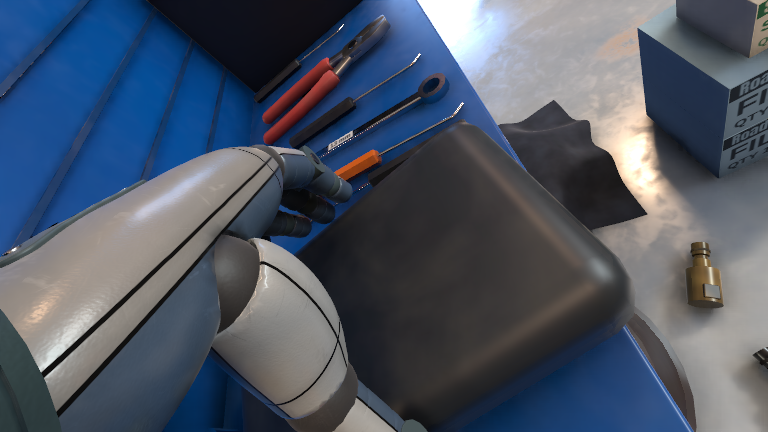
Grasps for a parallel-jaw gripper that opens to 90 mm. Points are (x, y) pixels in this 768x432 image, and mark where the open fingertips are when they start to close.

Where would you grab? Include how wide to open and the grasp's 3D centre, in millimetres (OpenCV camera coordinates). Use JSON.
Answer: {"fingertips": [[673, 288], [734, 291]], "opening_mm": 51, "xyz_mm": [354, 82, 405]}

